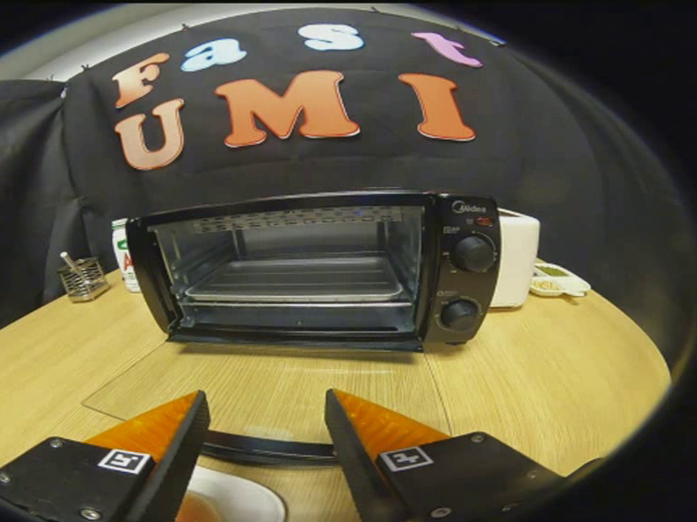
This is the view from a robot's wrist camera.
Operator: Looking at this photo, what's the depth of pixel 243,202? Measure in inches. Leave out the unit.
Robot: 9.3
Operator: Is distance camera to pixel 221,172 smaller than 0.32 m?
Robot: no
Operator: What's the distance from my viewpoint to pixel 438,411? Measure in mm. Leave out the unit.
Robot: 201
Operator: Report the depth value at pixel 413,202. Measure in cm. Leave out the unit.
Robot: 22.8
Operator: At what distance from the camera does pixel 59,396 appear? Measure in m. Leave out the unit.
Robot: 0.172
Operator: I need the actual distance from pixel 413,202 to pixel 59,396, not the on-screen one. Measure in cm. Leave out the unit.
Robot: 42.3
